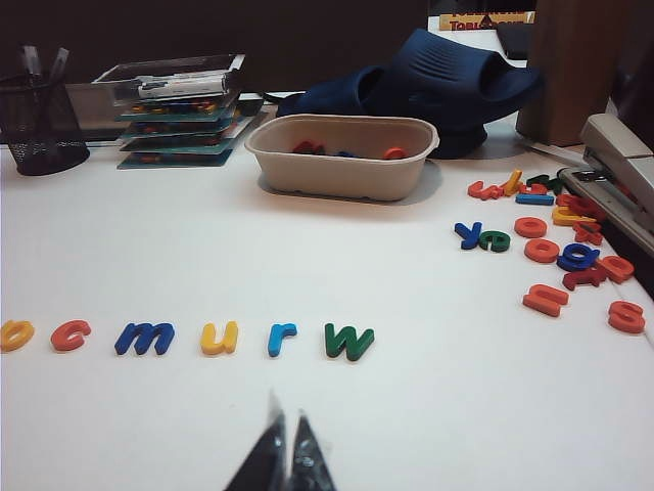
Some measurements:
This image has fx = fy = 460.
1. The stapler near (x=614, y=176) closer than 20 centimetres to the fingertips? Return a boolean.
False
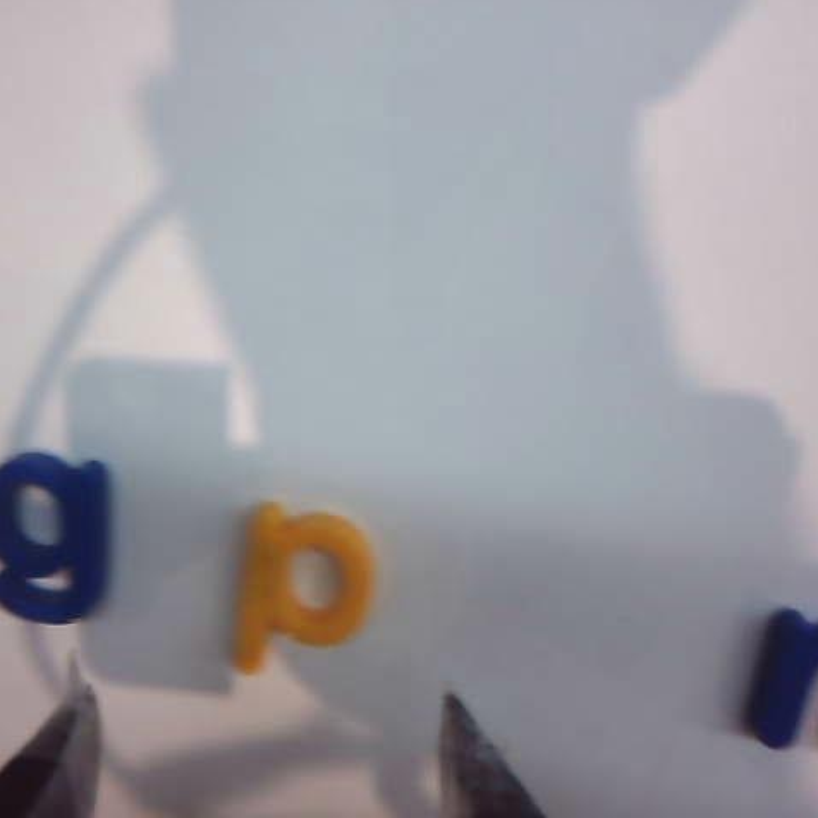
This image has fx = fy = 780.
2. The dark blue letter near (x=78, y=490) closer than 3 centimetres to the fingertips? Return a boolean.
False
